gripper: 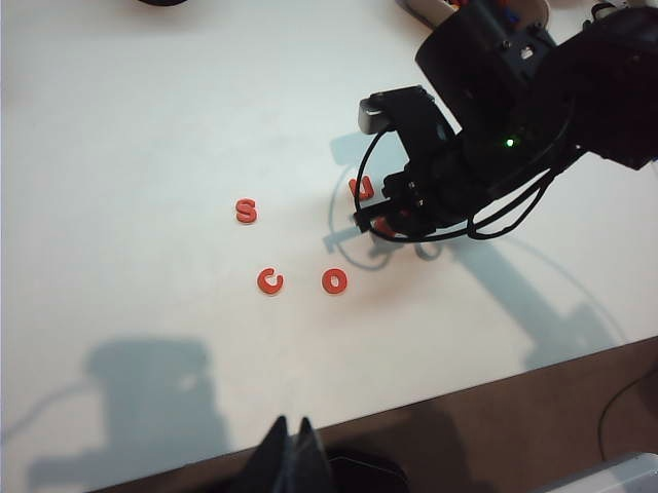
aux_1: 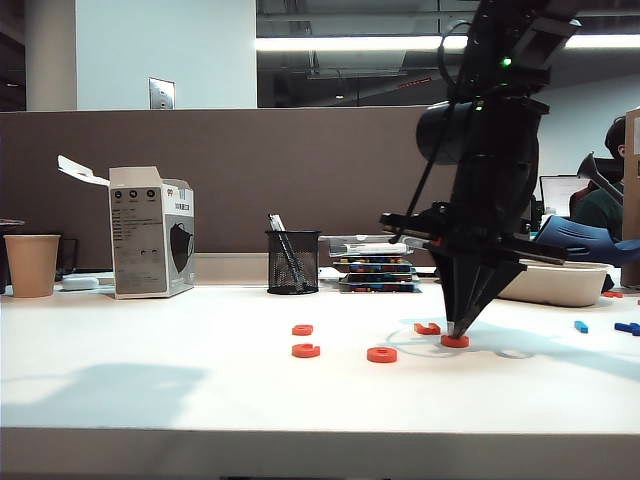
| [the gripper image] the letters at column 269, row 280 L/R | Left. |
